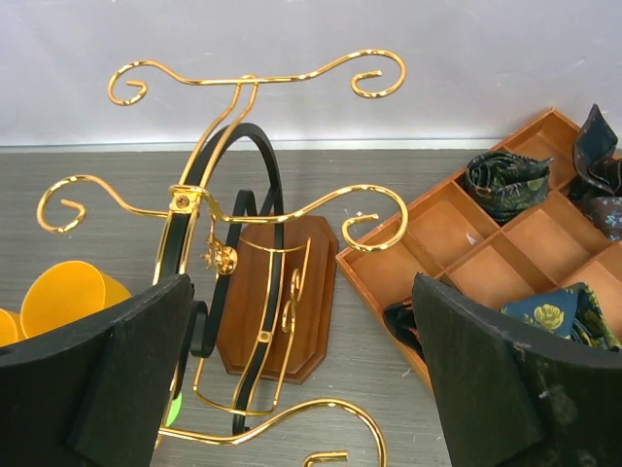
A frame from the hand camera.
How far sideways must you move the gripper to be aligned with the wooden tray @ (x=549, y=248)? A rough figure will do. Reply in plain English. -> Seen from the wrist camera, the wooden tray @ (x=549, y=248) is offset from the fingertips by 30 cm right.
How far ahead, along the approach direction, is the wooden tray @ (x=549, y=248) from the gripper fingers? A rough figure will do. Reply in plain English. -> Only counting the approach direction, the wooden tray @ (x=549, y=248) is forward of the fingertip plane by 20 cm.
